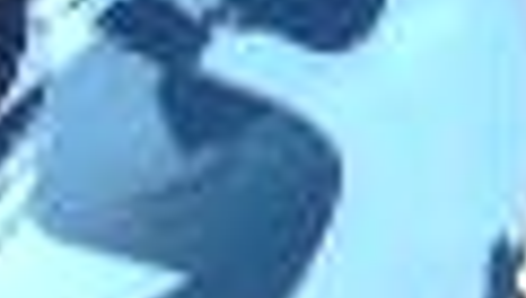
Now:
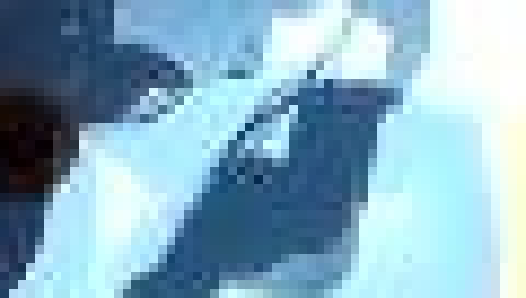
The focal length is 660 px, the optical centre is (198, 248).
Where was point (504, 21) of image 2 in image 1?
out of view
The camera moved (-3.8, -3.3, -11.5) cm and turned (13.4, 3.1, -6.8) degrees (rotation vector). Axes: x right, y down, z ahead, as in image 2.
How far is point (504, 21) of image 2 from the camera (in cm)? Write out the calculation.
In image 1: out of view, so can't triangulate
Depth by eye ~ 221.8 cm
